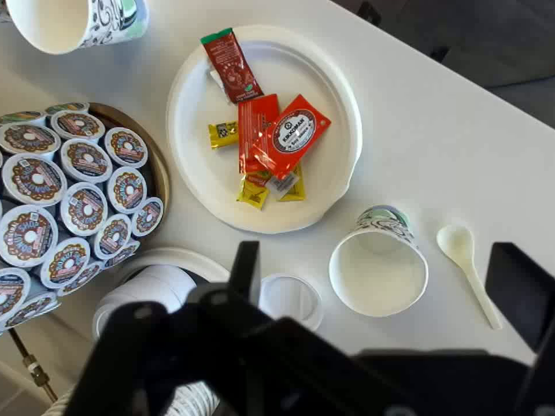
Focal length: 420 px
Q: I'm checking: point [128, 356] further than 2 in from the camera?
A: yes
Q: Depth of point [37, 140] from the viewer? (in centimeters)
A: 39.7 cm
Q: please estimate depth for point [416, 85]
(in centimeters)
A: 41.9 cm
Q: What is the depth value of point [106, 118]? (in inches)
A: 19.8 in
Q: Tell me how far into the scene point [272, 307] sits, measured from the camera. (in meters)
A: 0.551 m
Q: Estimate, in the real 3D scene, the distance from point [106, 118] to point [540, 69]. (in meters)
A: 1.130 m
